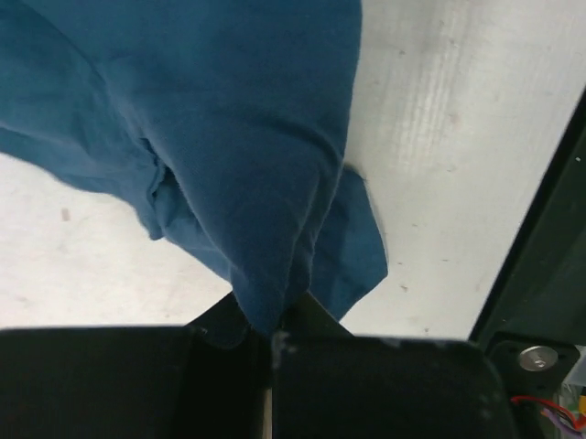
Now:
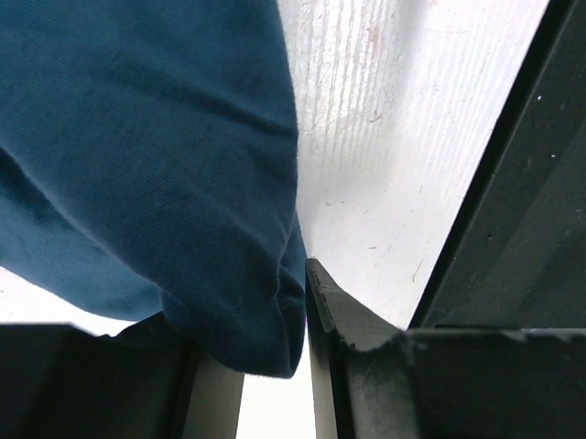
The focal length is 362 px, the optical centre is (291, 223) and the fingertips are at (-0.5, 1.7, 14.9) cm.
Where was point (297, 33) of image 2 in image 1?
[404, 116]
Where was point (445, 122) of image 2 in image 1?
[503, 173]
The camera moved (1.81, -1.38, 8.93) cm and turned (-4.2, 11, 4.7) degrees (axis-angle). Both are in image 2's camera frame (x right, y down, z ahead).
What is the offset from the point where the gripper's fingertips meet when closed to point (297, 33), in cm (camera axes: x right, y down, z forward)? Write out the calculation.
Match in image 1: (404, 116)
Lens distortion: small
Without the rotation = (404, 116) rotated by (4.2, -11, -4.7) degrees = (323, 85)
Disparity in y = 85 - 33 = 52 px
Pixels from centre = 85 - 223 = -138 px
Depth = (focal length * move down - pixels from centre * move ahead) / disparity = (362 * (-1.38) - (-138) * 8.93) / 52 = (-499.56 - (-1232.34)) / 52 = 732.78 / 52 = 14.1 cm
Right of the camera ~ 0.2 cm
Down from the camera ~ -7.6 cm
Offset = (right, down, depth) - fingertips = (0.2, -7.6, 14.1) - (-0.5, 1.7, 14.9) = (0.7, -9.3, -0.8) cm
Between the fingers? no
